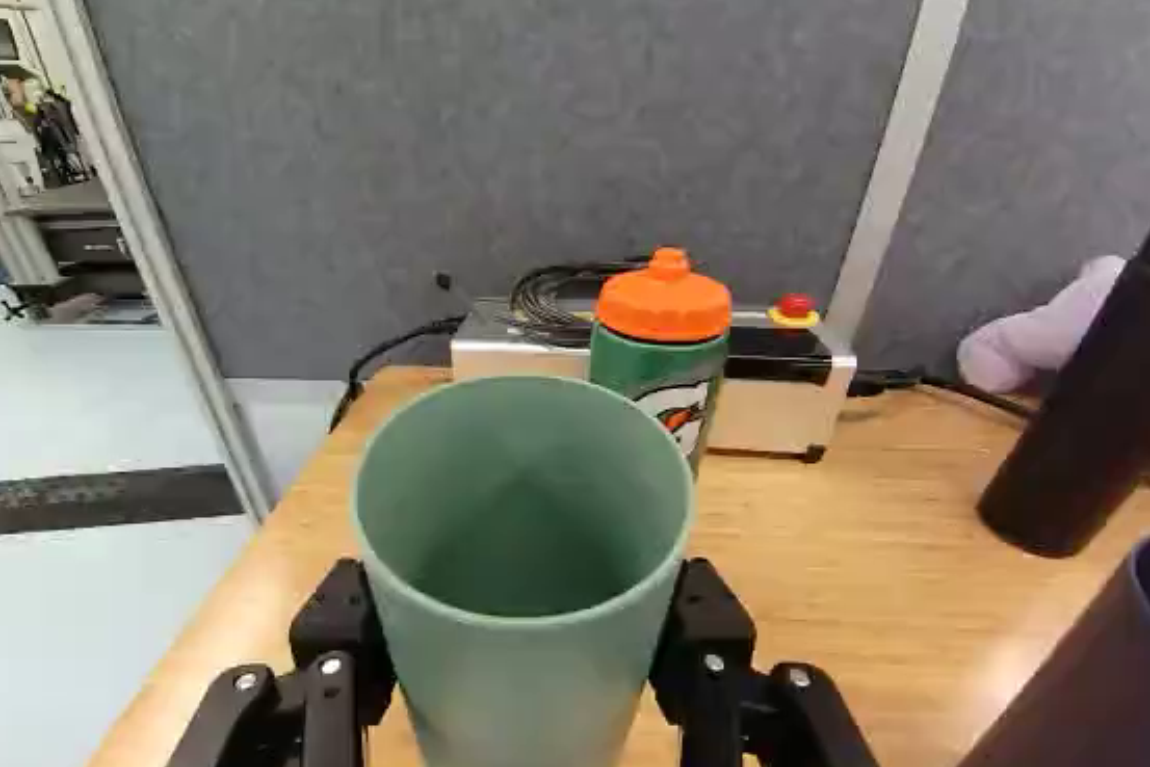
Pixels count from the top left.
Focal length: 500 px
How much is the width of the orange cap near (x=666, y=302)? Report lengths in centimeters. Answer in a sentence. -> From the image, the width of the orange cap near (x=666, y=302) is estimated at 6.4 centimetres.
Order the green cup near (x=523, y=504) and the orange cap near (x=666, y=302) by distance to the camera: which is closest? Answer in a sentence. -> The nearer to the camera, of the green cup near (x=523, y=504) and the orange cap near (x=666, y=302), is the green cup.
